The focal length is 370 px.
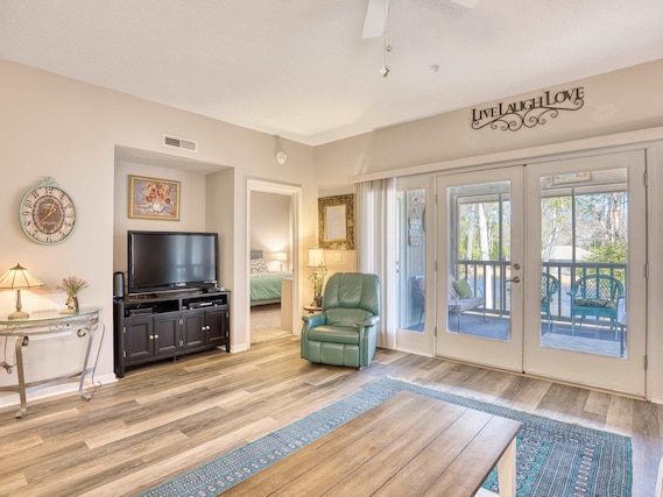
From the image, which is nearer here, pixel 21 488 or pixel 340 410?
pixel 21 488

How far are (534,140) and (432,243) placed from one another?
1.50 meters

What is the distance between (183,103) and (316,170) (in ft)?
7.05

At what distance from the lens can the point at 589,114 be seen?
11.0 feet

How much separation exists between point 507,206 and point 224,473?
3503mm

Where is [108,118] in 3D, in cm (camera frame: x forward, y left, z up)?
(372, 223, 131)

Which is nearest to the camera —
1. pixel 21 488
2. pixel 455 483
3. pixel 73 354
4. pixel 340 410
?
pixel 455 483

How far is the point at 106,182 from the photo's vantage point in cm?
371

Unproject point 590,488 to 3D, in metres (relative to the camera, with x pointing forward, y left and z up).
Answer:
(2.01, -1.43, -1.33)

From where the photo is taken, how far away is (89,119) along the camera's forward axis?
11.8ft

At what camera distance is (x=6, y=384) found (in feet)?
10.4

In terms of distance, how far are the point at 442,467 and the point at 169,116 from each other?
13.9ft

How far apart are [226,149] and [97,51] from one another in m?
1.76

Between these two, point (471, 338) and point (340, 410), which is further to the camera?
point (471, 338)

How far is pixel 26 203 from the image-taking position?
3241 millimetres

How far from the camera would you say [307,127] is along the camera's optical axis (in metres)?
4.95

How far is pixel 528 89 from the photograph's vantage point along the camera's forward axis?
364 cm

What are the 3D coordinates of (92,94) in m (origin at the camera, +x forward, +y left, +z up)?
(3.61, 2.33, 1.50)

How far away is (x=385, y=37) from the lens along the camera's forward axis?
279cm

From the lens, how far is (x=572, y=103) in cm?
343

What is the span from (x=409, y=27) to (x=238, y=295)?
357 cm

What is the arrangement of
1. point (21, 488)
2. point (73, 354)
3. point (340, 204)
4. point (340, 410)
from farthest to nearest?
point (340, 204), point (73, 354), point (340, 410), point (21, 488)

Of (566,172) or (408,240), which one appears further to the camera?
(408,240)
